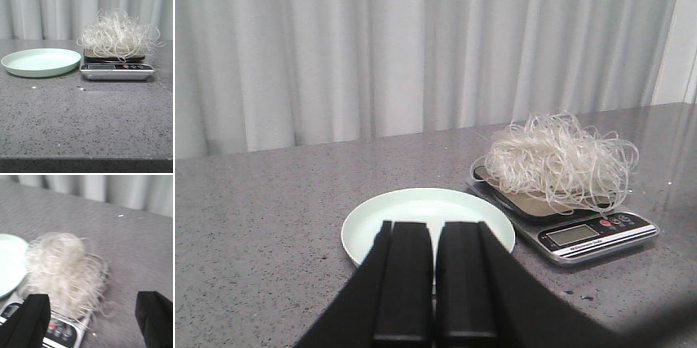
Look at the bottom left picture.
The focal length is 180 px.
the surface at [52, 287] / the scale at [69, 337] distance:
88 mm
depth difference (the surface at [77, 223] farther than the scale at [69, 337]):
222 mm
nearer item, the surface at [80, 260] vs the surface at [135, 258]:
The surface at [80, 260]
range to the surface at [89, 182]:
571 mm
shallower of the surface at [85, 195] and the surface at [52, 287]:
The surface at [52, 287]
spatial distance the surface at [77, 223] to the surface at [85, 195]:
154 mm
